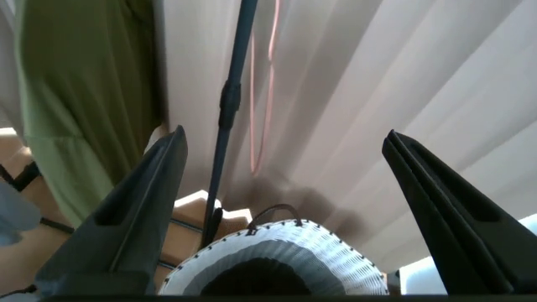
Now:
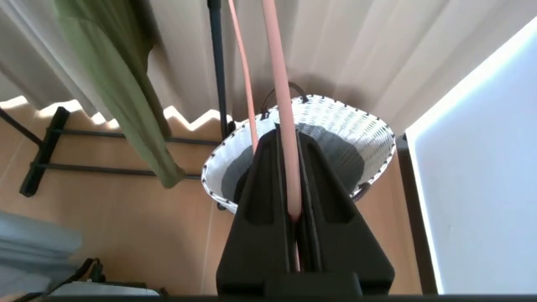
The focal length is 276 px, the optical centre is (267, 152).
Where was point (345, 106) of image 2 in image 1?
[340, 241]
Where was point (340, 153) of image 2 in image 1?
[325, 284]
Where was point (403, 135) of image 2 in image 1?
[396, 272]
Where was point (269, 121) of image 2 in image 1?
[254, 238]
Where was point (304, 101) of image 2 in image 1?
[298, 224]
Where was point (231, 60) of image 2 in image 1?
[234, 156]
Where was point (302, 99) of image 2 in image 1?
[296, 222]
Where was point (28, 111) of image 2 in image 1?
[15, 142]
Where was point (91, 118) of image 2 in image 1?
hidden
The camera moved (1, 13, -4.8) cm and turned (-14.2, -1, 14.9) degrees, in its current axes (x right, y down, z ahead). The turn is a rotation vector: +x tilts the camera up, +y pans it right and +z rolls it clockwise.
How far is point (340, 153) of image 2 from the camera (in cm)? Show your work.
Same point in image 1: (325, 284)
Lens distortion: small
With the camera's turn undone = (325, 284) rotated by (14.2, 1, -14.9) degrees = (347, 191)
Parallax in y = 191 − 153 = 38 px
Pixels from centre = 191 − 152 = 39 px
Depth = (focal length × move down − pixels from centre × move ahead) / parallax = (276 × 13 − 39 × (-4.8)) / 38 = (3588 − (-187.2)) / 38 = 3775.2 / 38 = 99.3 cm
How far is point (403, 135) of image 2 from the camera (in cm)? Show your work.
Same point in image 1: (396, 272)
Lens distortion: small
With the camera's turn undone = (396, 272) rotated by (14.2, 1, -14.9) degrees = (411, 164)
Parallax in y = 164 − 135 = 29 px
Pixels from centre = 164 − 152 = 12 px
Depth = (focal length × move down − pixels from centre × move ahead) / parallax = (276 × 13 − 12 × (-4.8)) / 29 = (3588 − (-57.6)) / 29 = 3645.6 / 29 = 125.7 cm
